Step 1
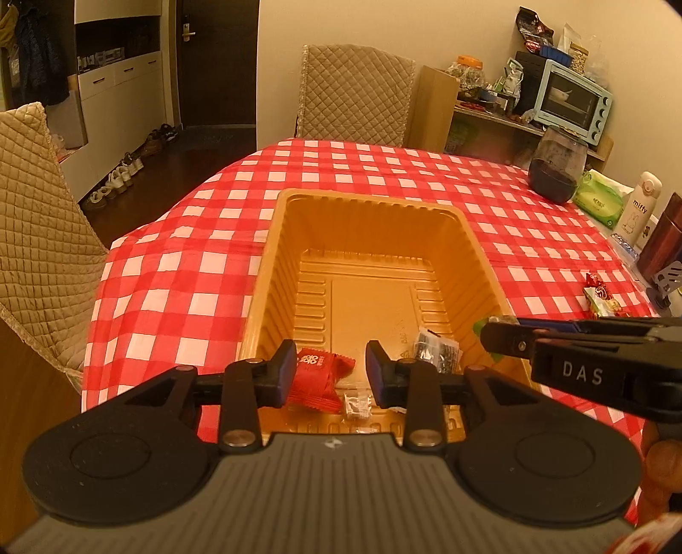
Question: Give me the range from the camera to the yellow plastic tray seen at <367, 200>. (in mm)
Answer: 348

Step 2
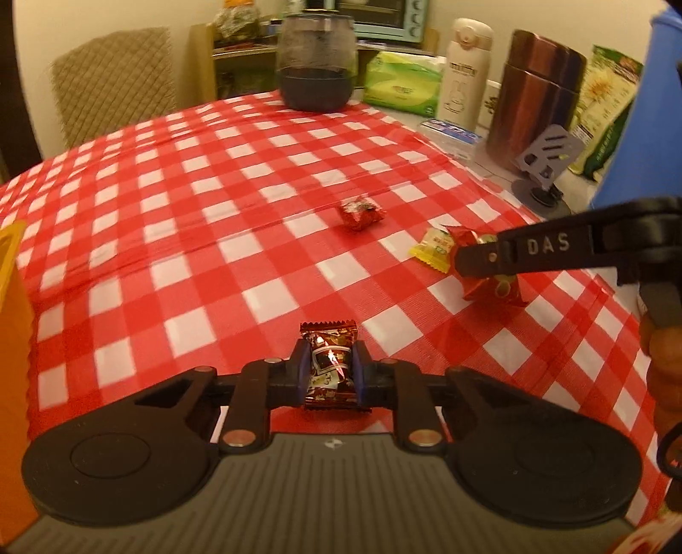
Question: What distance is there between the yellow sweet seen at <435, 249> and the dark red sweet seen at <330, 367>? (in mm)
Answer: 132

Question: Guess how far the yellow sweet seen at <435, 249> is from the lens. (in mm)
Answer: 227

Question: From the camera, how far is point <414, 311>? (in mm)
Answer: 201

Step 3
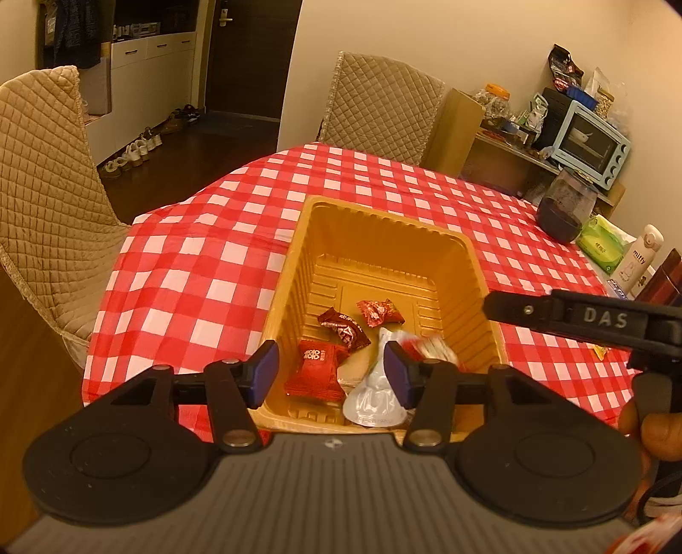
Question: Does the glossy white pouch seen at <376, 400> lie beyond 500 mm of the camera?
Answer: nope

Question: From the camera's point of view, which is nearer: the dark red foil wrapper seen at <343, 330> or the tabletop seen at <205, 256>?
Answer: dark red foil wrapper

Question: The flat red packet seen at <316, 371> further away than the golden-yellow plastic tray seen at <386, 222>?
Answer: nope

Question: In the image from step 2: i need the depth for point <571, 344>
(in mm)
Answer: 182

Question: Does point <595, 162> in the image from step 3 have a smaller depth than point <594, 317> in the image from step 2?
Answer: nope

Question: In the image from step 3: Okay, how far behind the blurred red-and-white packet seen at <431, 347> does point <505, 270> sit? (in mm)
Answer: 205

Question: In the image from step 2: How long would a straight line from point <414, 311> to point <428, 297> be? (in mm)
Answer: 17

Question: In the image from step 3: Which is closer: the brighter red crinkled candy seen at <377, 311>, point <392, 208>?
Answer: brighter red crinkled candy seen at <377, 311>

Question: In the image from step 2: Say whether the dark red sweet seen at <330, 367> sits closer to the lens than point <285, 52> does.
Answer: yep

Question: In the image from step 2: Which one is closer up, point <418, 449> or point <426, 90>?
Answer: point <418, 449>

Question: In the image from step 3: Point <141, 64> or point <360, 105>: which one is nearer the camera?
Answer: point <360, 105>

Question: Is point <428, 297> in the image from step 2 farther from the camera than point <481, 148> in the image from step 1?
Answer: nope

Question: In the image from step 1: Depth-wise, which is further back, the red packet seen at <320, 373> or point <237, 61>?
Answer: point <237, 61>

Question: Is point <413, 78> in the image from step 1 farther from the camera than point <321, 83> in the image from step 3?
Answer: nope

